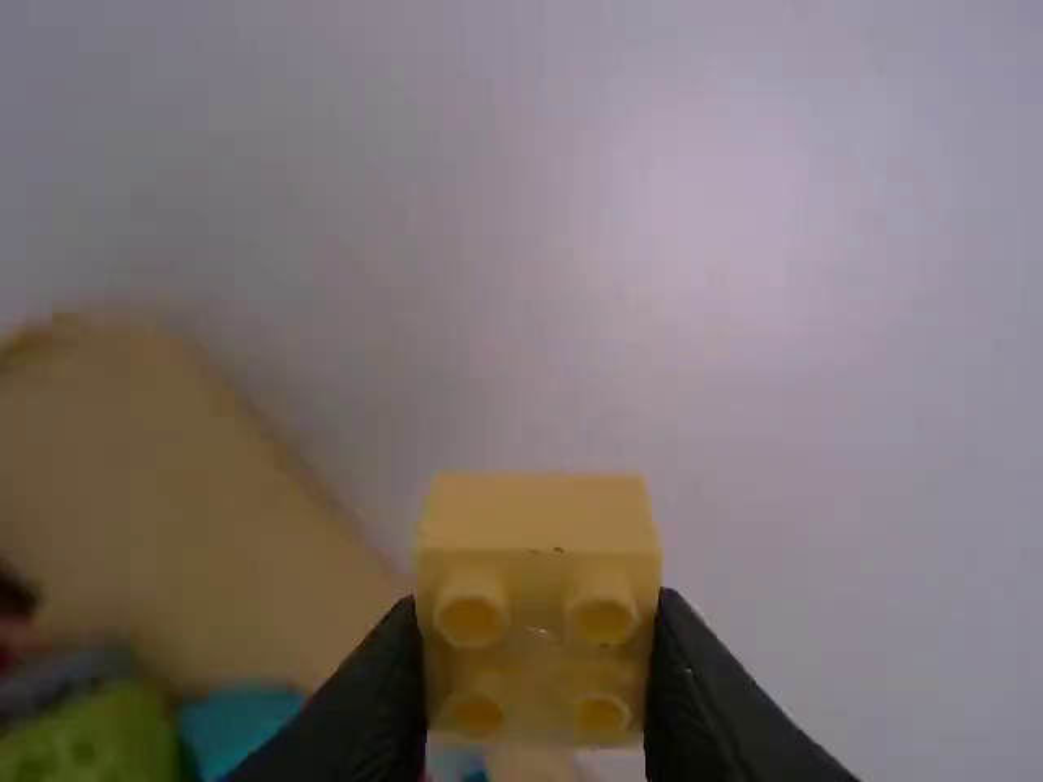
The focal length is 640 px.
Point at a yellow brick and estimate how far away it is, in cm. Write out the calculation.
Pixel: (538, 528)
Edges: (534, 743), (539, 474)
Apparent span = √((539 - 534)² + (743 - 474)²) = 269 px
Physical span ≈ 3.7 cm
Distance = focal length × physical span / apparent span = 640 × 3.7 / 269 = 8.8 cm
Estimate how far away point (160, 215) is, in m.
0.171
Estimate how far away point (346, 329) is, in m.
0.182
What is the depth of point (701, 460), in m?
0.199
